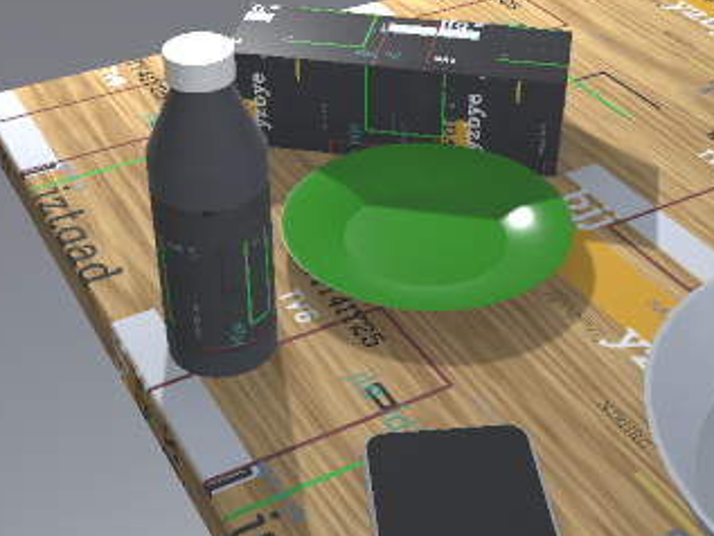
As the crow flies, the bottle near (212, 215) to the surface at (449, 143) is 23.2 cm.
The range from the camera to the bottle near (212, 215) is 52.0 cm.
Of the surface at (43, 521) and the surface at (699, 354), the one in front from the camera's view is the surface at (699, 354).
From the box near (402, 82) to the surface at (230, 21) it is 192.8 cm.
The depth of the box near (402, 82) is 69.5 cm.
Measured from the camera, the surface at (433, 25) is 73.4 cm away.
